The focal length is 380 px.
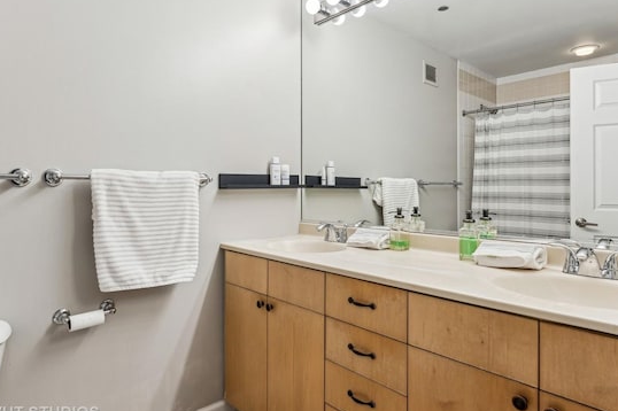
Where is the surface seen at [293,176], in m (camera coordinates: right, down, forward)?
(-0.09, -0.17, 2.11)

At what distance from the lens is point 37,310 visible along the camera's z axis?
1325 millimetres

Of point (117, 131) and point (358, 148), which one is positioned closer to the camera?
point (117, 131)

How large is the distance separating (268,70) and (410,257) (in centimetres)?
120

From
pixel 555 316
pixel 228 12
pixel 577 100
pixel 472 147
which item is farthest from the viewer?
pixel 228 12

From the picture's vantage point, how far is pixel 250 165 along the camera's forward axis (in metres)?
1.91

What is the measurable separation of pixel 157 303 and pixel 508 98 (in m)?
1.63

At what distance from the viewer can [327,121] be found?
210cm

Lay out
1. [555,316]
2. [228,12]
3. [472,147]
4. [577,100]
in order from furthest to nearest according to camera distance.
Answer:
[228,12], [472,147], [577,100], [555,316]

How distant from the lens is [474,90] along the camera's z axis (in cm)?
152

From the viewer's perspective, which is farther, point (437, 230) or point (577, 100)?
point (437, 230)

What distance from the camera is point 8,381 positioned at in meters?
1.28

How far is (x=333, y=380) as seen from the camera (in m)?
1.30

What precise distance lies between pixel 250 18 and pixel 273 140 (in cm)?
63

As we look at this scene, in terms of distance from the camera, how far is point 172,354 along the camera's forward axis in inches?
65.9

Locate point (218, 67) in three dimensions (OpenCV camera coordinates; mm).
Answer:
(-431, -661, 1771)

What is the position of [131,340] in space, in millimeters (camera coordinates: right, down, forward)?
(-725, 550, 1548)

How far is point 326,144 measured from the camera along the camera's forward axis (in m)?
2.11

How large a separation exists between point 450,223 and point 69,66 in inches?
63.6

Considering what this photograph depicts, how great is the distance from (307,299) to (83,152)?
101cm

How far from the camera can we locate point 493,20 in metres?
1.50

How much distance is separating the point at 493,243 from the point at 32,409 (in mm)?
1737
